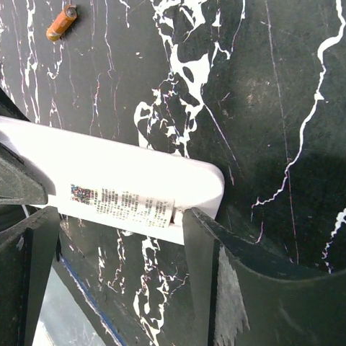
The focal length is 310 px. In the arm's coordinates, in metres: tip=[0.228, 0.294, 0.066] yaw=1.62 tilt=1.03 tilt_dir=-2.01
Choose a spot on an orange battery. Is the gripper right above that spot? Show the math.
Orange battery: pixel (61, 22)
Going straight down, the gripper lands at: (132, 208)
Offset right in the image ≈ -0.137 m
Offset up in the image ≈ 0.082 m
Image right, in the arm's axes = (cos(yaw), sin(yaw)) = (cos(1.62), sin(1.62)) = (-0.049, 0.999)
Image up, in the arm's axes = (-sin(yaw), cos(yaw)) = (-0.999, -0.049)
Move = offset right × image right + offset up × image up = -0.137 × (-0.049, 0.999) + 0.082 × (-0.999, -0.049) = (-0.075, -0.141) m
Target = tip + move = (0.228, 0.294) + (-0.075, -0.141) = (0.153, 0.153) m
Distance to move = √((-0.075)² + (-0.141)²) = 0.160 m
Lined up (within 0.02 m)? 0.160 ≥ 0.02, so no
